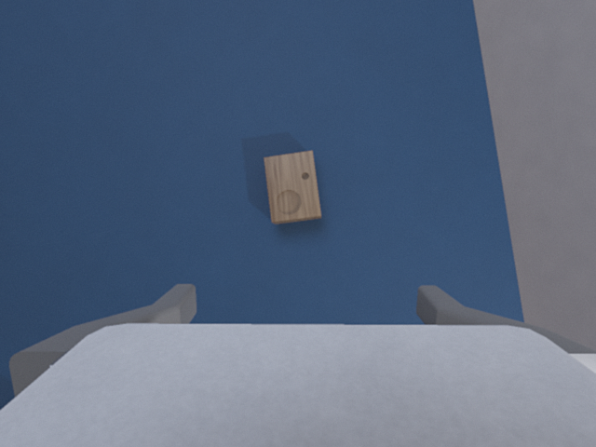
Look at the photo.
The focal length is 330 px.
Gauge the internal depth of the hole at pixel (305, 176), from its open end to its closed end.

0.004 m.

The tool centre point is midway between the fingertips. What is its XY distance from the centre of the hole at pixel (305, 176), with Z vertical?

0.089 m.

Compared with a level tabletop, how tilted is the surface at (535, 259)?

90 deg.

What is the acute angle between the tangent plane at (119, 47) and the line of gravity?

90 deg.

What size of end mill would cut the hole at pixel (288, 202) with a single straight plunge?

0.025 m.

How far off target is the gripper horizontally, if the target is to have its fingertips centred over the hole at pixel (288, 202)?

0.068 m.

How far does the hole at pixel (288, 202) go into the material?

0.003 m.

